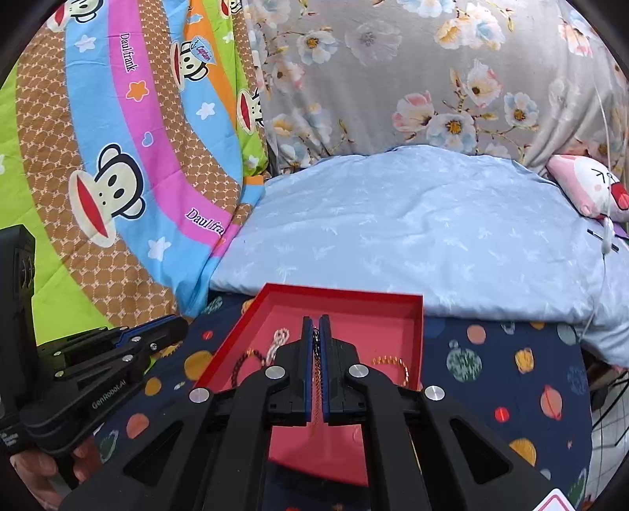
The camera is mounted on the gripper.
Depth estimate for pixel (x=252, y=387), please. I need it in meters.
Roughly 0.069 m
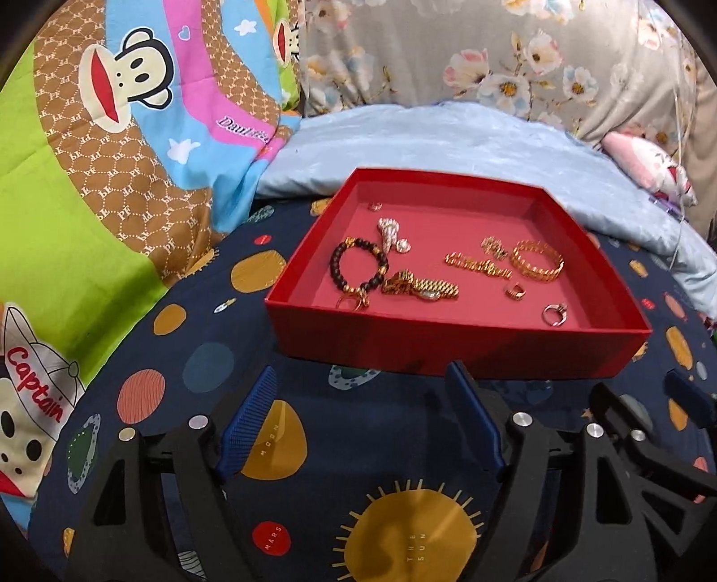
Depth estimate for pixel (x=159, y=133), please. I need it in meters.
Roughly 0.284 m
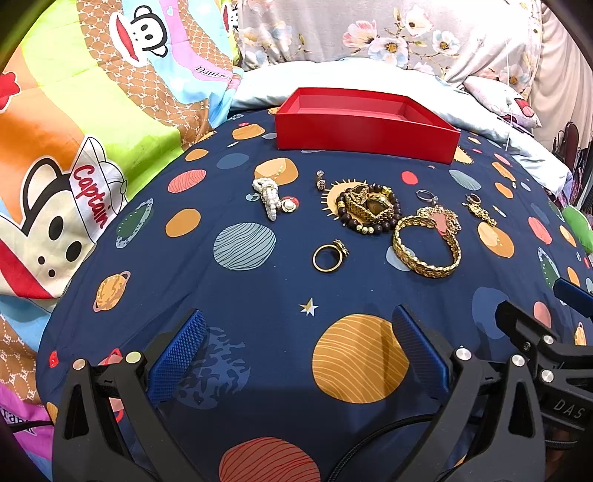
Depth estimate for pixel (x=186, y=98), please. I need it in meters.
Roughly 0.385 m
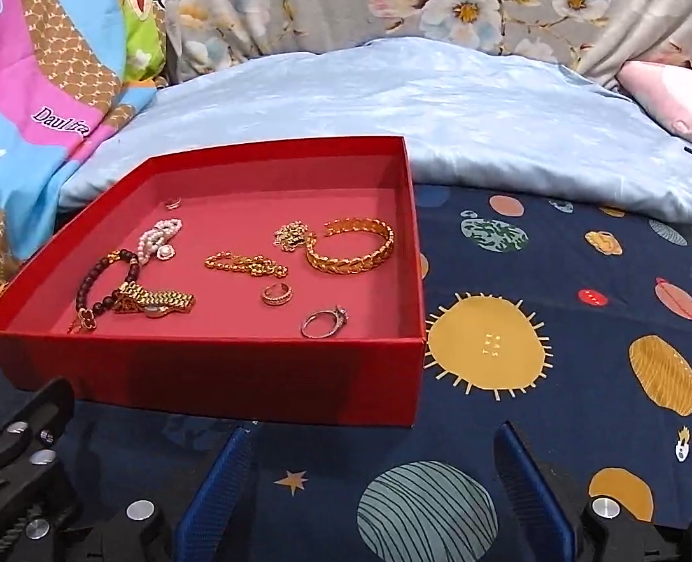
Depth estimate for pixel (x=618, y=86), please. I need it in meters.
Roughly 0.813 m
